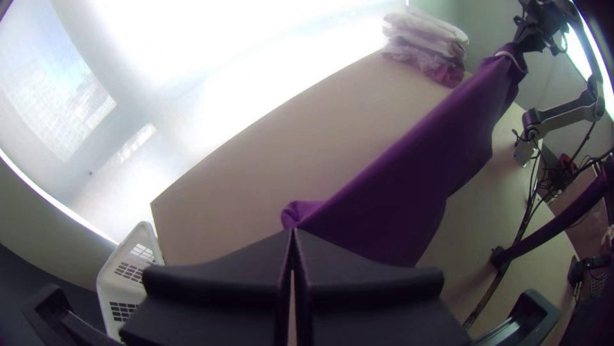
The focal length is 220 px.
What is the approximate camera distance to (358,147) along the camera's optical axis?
527mm

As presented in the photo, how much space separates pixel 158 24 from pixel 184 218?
0.553 m

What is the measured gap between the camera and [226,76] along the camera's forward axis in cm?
65.0

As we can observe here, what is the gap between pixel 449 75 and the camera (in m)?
0.560

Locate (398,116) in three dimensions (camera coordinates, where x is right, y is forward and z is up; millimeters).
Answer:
(299, 553, 171)

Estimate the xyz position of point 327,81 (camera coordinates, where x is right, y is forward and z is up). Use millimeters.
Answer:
(125, 718, 337)

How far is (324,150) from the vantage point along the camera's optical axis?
1.801 ft

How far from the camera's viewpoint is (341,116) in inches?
23.61

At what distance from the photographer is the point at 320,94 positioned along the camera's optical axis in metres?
0.680

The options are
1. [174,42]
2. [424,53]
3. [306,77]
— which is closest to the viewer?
[174,42]

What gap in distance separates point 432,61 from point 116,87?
3.362ft

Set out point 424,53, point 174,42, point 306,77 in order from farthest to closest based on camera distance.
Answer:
point 306,77
point 424,53
point 174,42

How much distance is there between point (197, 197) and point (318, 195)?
329 millimetres

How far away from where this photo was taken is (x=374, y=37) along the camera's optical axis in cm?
84.3

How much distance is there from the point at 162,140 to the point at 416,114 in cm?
80.8

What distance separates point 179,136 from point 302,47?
0.549 m

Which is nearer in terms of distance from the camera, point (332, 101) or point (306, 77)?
point (332, 101)

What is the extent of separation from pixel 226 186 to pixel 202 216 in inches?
4.03

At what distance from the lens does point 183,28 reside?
0.472 meters

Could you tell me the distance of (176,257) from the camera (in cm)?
47.6

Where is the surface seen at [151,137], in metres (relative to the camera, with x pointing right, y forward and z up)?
(-0.470, 0.626, 0.134)
